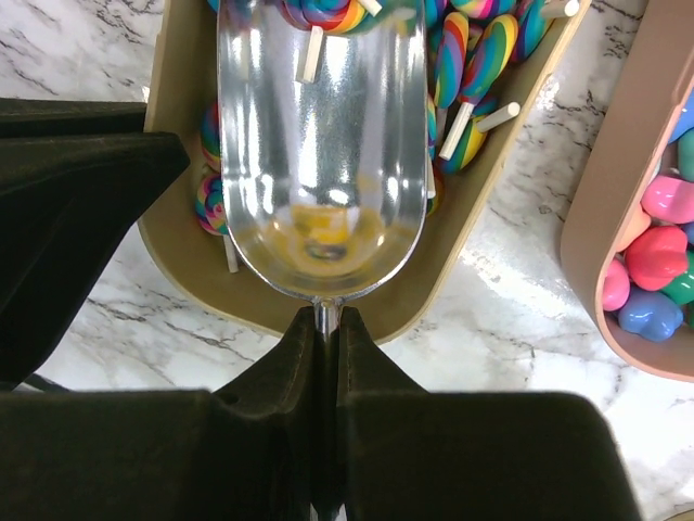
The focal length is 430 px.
Seen from the camera, the shiny metal scoop @ (x=320, y=141) lies at a depth of one hundred twenty-nine millimetres.
The camera sees the lollipops @ (x=477, y=65) at a depth of one hundred twenty millimetres.
In camera coordinates, point (x=655, y=256) has a depth of one hundred forty-five millimetres.
When point (x=609, y=51) and point (x=49, y=123) are compared by distance to the camera, the closer is point (x=49, y=123).
In this image, the depth of point (x=565, y=377) is roughly one hundred ninety-seven millimetres.
In camera coordinates, point (x=37, y=384) has a depth of two hundred forty millimetres.
